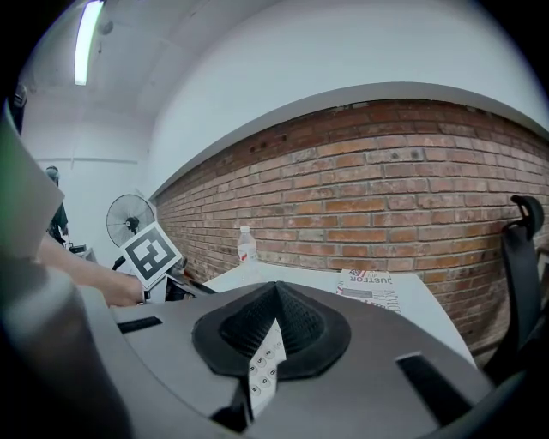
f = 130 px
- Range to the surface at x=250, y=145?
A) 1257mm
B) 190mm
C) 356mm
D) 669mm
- D
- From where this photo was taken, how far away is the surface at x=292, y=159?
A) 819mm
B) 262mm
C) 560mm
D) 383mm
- C
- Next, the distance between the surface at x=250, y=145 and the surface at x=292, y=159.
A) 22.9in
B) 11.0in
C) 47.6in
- B
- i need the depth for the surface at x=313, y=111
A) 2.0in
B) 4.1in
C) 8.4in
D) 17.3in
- D
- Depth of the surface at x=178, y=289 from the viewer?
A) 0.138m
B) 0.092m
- A
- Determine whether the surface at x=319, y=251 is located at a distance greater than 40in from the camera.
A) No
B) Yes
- A
